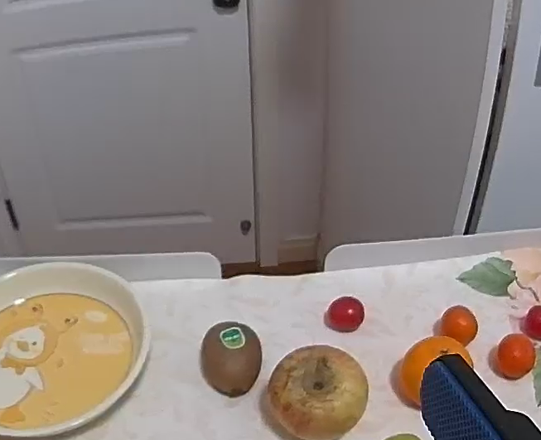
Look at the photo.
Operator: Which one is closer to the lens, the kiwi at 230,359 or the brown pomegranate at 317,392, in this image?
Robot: brown pomegranate
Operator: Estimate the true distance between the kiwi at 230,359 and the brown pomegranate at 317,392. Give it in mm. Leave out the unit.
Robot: 82
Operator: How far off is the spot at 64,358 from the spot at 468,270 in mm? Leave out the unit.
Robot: 405
